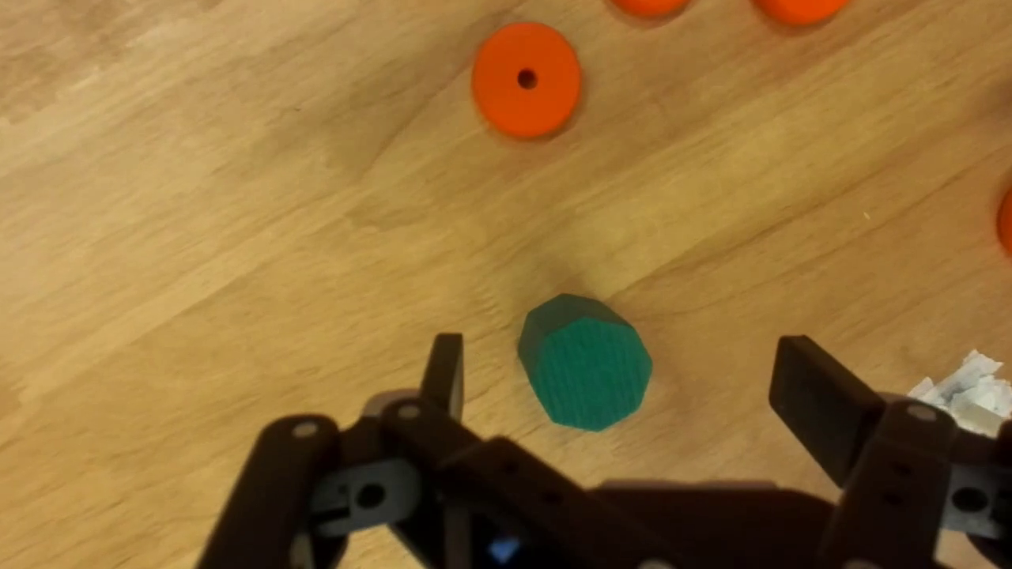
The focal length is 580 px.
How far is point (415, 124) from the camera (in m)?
0.20
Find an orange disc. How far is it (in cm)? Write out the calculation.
Position in the image: (525, 73)
Edges: (472, 79), (580, 79)
Apparent size = 580 - 472 = 108 px
Physical size ~ 3.6 cm
Distance from the camera = focal length * physical size / apparent size = 580 * 3.6 / 108 = 19.3 cm
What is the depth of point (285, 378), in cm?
21.1
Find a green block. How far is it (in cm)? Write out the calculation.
Position in the image: (585, 358)
Edges: (533, 388), (636, 332)
Apparent size = sqrt((636 - 533)**2 + (388 - 332)**2) = 117 px
Physical size ~ 3.7 cm
Distance from the camera = focal length * physical size / apparent size = 580 * 3.7 / 117 = 18.3 cm
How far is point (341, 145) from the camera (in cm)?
20.0
